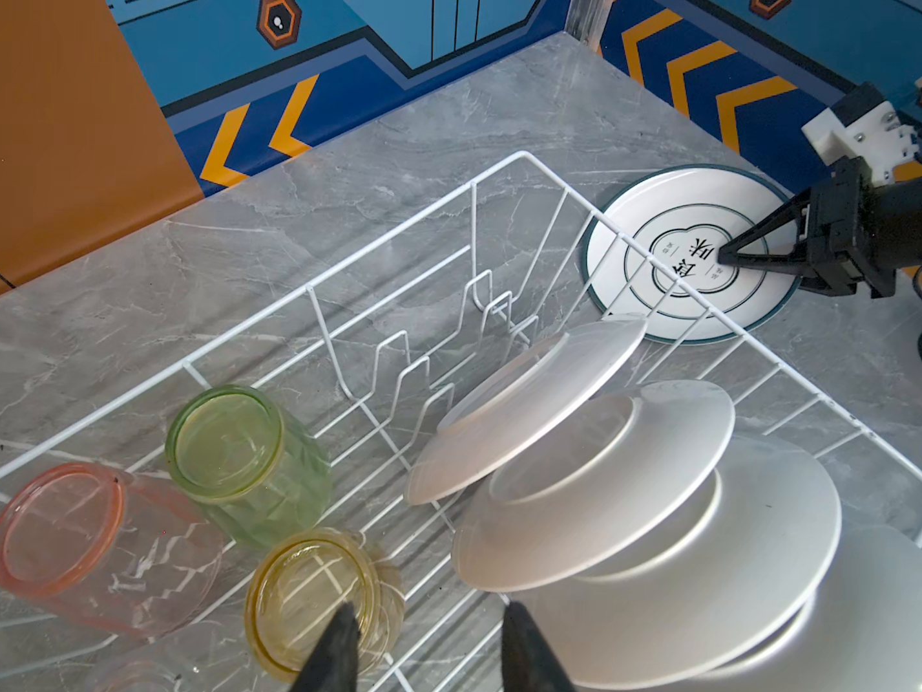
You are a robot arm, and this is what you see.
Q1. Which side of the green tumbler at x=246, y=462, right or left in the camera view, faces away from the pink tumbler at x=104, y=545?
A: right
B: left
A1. A

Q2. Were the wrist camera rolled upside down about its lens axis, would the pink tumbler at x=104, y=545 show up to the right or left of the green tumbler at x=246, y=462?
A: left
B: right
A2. B

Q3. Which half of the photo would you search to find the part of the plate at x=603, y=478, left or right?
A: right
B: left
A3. A

